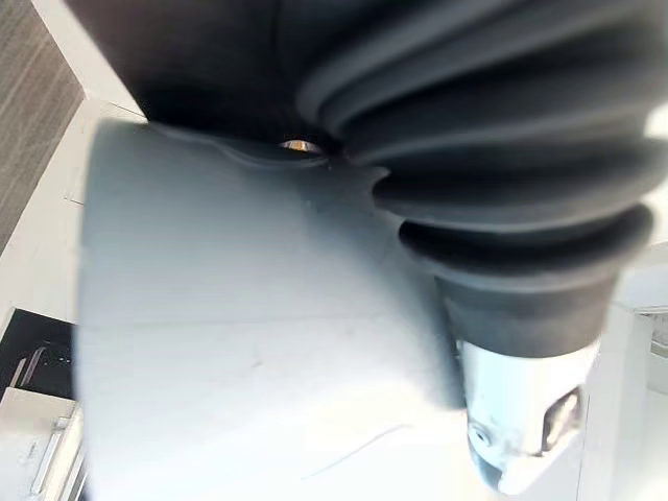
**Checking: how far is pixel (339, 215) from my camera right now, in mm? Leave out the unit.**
81

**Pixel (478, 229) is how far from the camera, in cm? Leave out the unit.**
5.6

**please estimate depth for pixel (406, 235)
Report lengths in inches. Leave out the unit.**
2.9

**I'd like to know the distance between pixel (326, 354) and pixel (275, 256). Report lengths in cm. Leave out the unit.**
2.6

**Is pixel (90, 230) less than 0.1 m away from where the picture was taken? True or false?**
true

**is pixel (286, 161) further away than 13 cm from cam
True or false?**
false

